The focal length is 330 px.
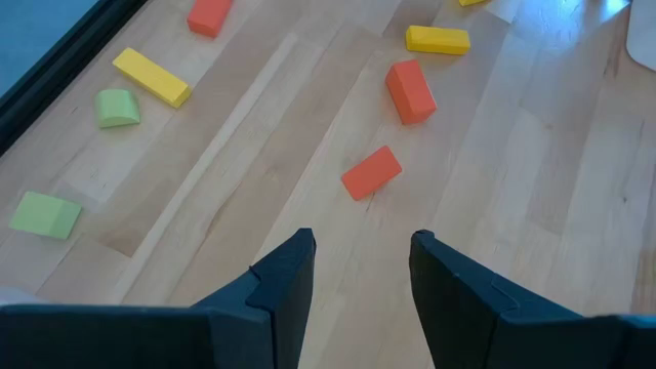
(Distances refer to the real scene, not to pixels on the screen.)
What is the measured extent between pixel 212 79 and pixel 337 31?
0.156m

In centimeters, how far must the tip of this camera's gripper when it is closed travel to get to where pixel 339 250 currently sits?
21.3

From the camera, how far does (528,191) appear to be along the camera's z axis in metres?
0.375

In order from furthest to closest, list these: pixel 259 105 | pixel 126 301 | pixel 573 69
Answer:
pixel 573 69
pixel 259 105
pixel 126 301

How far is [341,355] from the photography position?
29.2cm

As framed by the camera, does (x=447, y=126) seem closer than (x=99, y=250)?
No

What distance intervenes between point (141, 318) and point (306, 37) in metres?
0.394

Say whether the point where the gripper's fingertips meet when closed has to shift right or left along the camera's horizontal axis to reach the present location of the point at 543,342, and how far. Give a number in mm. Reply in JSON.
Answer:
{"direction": "right", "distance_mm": 20}

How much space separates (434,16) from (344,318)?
379 mm

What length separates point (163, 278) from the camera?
0.285 meters

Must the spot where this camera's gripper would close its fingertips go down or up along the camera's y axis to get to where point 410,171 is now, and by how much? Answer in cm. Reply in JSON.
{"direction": "up", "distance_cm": 3.7}

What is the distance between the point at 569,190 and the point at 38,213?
52.4cm

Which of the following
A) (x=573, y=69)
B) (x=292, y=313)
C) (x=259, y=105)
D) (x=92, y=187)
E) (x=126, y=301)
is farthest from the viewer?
(x=573, y=69)

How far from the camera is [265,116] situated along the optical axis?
0.345 meters

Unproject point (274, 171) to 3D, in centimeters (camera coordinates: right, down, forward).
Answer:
(-5.6, -1.6, 33.0)

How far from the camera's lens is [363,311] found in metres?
0.306

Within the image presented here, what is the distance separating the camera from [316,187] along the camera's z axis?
0.333 m

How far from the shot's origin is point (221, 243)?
0.302 metres

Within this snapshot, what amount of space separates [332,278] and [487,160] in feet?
0.726

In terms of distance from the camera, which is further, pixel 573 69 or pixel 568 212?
pixel 573 69

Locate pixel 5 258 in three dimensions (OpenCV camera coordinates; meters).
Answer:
(-0.266, 0.058, 0.269)

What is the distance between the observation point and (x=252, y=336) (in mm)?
50

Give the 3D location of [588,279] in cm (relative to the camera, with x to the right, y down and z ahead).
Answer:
(28.0, 9.9, 35.6)

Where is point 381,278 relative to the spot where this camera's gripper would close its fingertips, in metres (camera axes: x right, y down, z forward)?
(0.039, 0.067, 0.209)

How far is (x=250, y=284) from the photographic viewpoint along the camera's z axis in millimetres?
68

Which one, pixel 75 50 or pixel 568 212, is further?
pixel 568 212

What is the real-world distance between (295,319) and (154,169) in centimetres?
28.5
